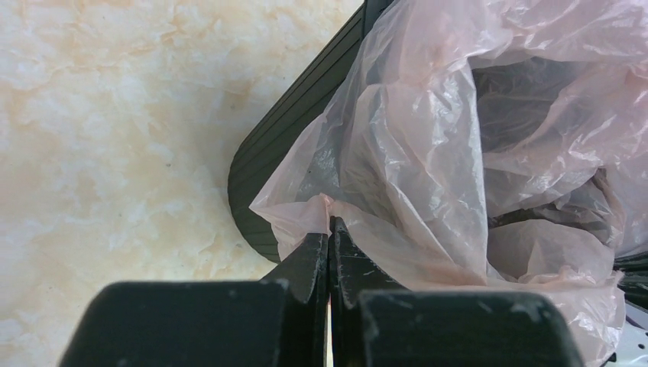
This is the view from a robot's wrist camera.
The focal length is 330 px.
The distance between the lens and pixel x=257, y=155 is 11.8 in.
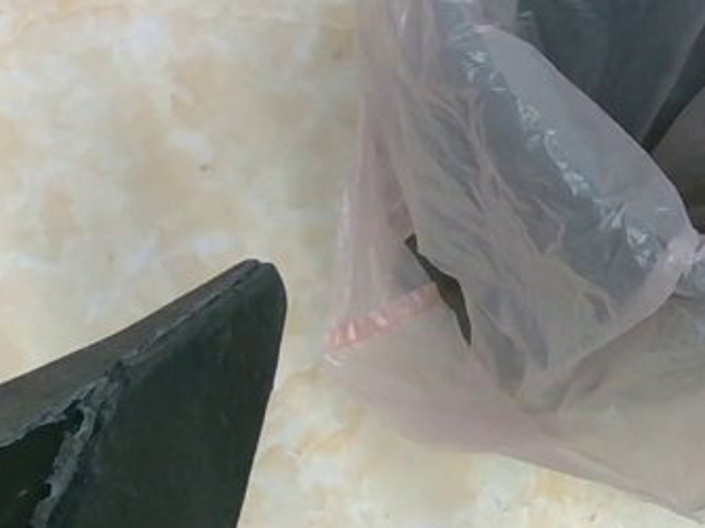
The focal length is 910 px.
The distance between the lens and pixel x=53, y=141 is 19.3 in.
